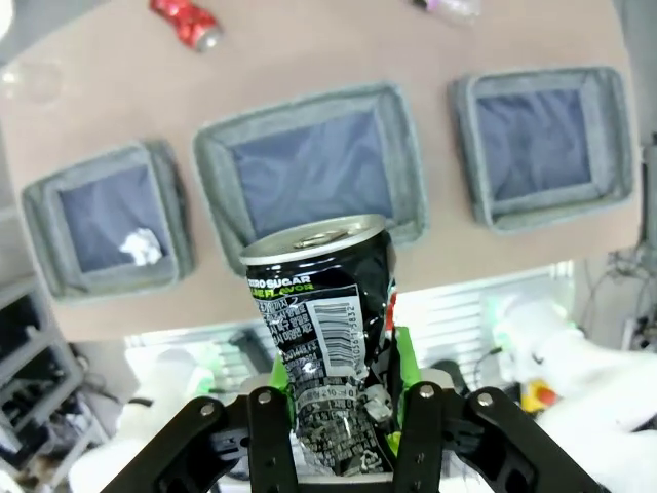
Depth reading at pixel [307, 346]? Measure in millimetres. 114mm, roughly.
Can you tell how far pixel [555, 366] is from the camera? Measure in millimetres. Close to 553mm.
How far does pixel [592, 209] lie from the point of view of this shot? Measure in millimetres. 471mm, roughly.
Does pixel [260, 216] appear closer to the camera than pixel [56, 431] in this picture? True or false? True
